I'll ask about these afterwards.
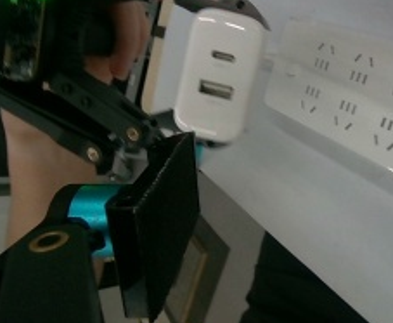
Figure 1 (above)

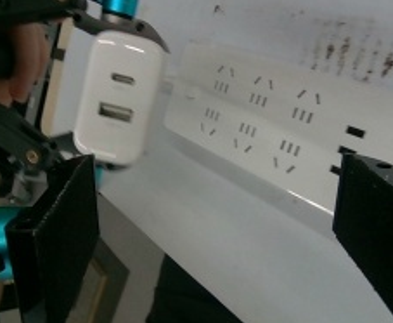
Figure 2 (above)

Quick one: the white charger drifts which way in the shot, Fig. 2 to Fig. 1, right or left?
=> Right.
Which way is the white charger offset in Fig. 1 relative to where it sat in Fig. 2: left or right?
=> Right.
